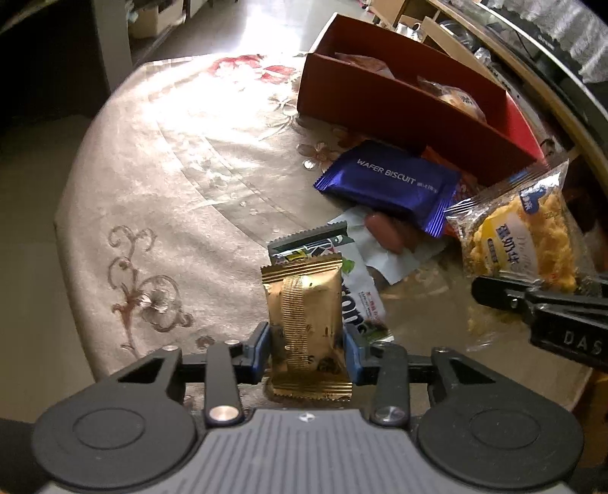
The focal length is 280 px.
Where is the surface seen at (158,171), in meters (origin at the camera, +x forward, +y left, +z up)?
(0.192, 0.116, 0.072)

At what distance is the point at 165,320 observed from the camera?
15.5 centimetres

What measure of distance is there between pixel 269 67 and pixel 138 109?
0.518ft

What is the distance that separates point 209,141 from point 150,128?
0.063 metres

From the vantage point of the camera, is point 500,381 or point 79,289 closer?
point 500,381

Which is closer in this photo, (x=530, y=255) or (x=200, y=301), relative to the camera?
(x=530, y=255)

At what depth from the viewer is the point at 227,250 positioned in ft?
0.593

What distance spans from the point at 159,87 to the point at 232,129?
0.116m

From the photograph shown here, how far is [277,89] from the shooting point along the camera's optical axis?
0.257 meters

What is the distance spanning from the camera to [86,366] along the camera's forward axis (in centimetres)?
13.4

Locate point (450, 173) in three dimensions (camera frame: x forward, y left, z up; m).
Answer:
(0.201, -0.117, 0.073)

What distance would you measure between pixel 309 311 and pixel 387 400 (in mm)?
73

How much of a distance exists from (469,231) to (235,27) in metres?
1.276

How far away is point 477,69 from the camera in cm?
46.5

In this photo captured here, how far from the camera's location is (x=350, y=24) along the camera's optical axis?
0.882ft

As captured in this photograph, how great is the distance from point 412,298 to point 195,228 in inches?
6.37

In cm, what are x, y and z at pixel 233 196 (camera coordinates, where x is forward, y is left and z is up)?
(19.7, 5.3, 4.9)

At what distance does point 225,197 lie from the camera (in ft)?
0.641

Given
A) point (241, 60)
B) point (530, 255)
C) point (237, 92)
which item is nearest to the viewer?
point (530, 255)

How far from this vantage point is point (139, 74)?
0.232 metres

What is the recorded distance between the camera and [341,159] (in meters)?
0.221

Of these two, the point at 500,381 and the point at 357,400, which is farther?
the point at 357,400

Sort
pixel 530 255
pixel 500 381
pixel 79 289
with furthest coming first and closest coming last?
pixel 79 289
pixel 530 255
pixel 500 381
